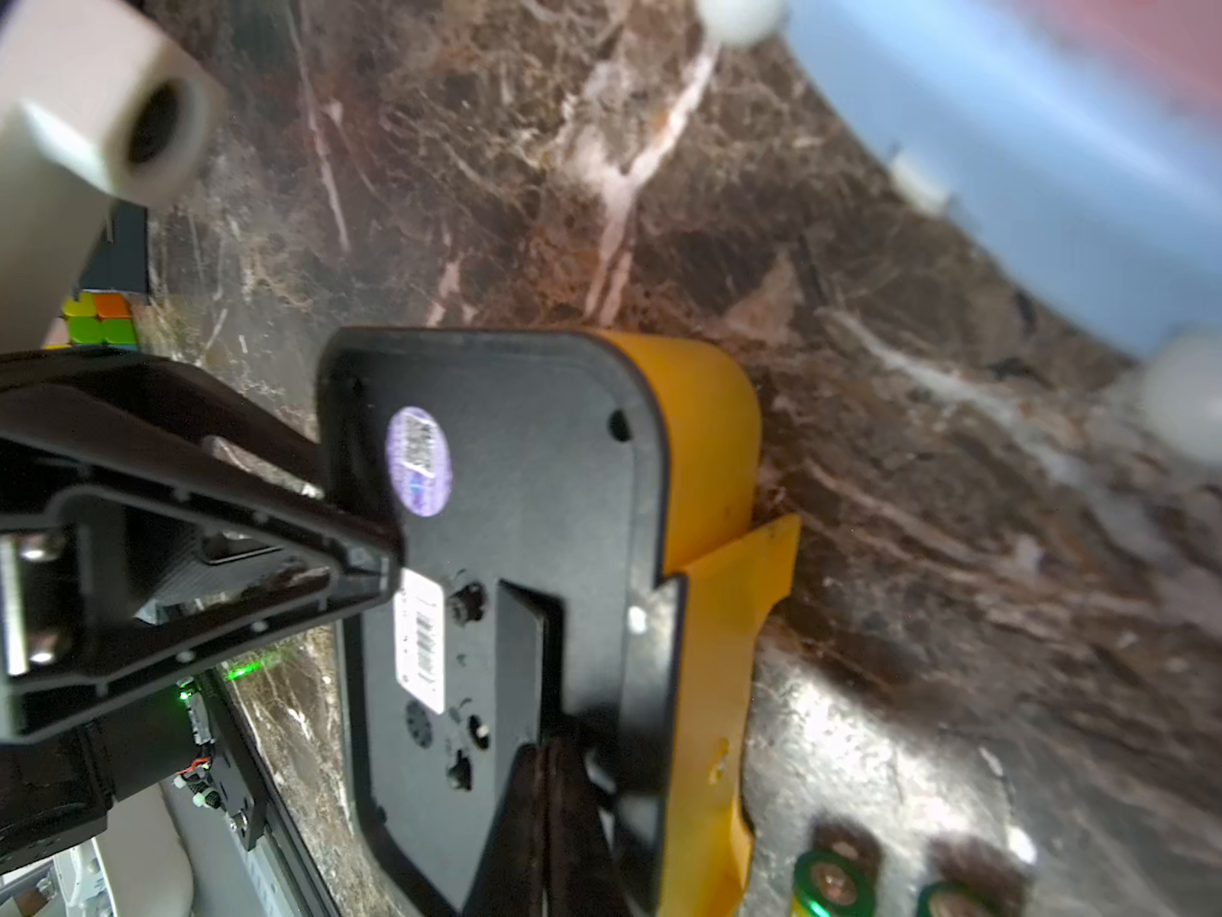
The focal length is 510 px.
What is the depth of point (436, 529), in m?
0.114
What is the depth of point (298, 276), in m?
0.210
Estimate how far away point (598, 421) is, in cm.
8.1
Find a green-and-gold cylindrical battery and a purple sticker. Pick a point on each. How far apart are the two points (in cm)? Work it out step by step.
Green-and-gold cylindrical battery: at (829, 886), depth: about 9.8 cm
Purple sticker: at (417, 450), depth: about 11.4 cm
Gap in the image plane: about 11.4 cm
Depth gap = 11.4 - 9.8 = 1.6 cm
Distance = sqrt(gap in the image plane^2 + depth gap^2) = sqrt(11.4^2 + 1.6^2) = 11.5 cm
